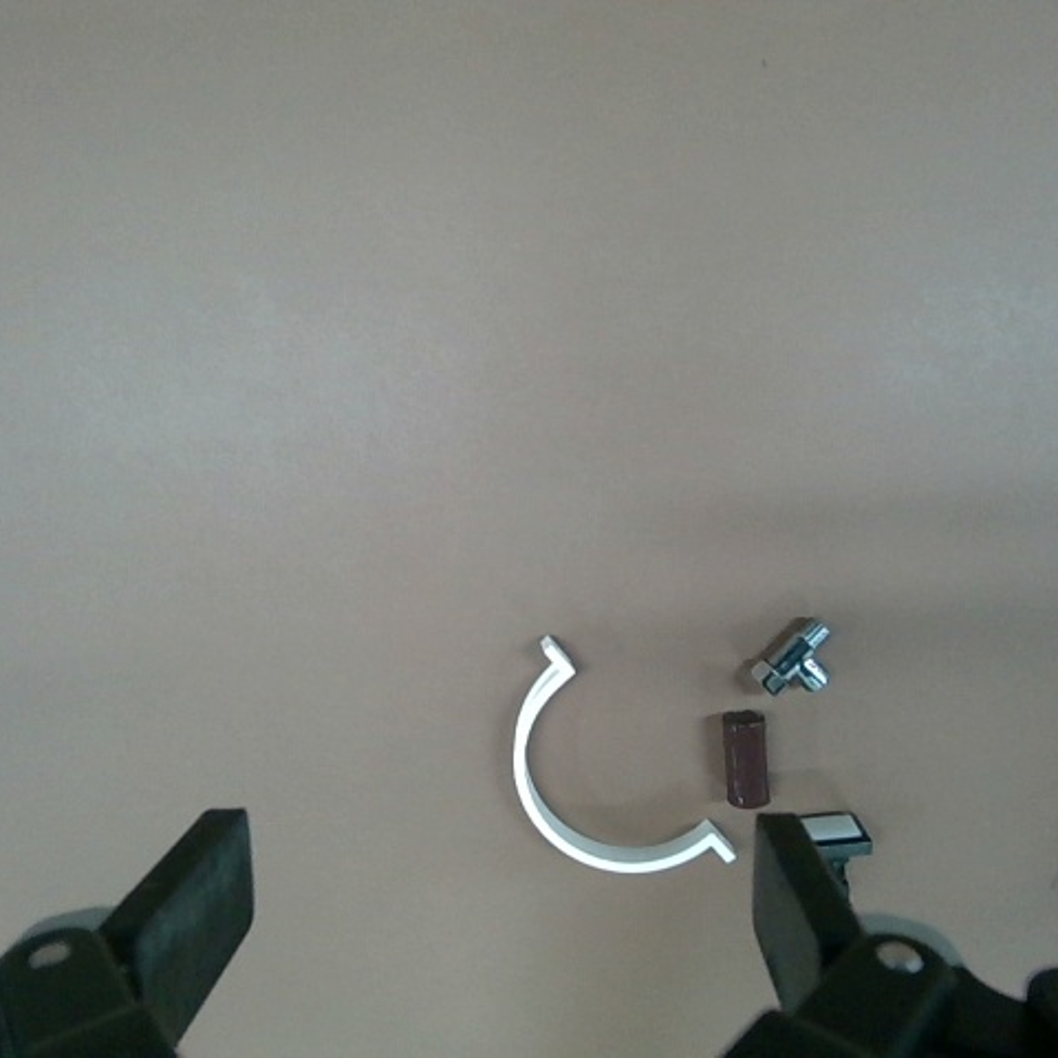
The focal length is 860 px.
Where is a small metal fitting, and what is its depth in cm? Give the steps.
Pixel: (785, 666)
Opposite edges: (771, 693), (829, 636)
Apparent span = √((829 - 771)² + (693 - 636)²) = 81 px
True span ≈ 5.6 cm
Depth = focal length × true span / apparent span = 860 × 5.6 / 81 = 59.5 cm
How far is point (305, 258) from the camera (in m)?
0.559
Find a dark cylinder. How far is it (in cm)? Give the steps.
Pixel: (748, 754)
Opposite edges: (743, 710), (748, 807)
Apparent span = √((748 - 743)² + (807 - 710)²) = 97 px
True span ≈ 6.6 cm
Depth = focal length × true span / apparent span = 860 × 6.6 / 97 = 58.5 cm
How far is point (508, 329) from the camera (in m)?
0.566
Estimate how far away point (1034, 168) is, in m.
0.558
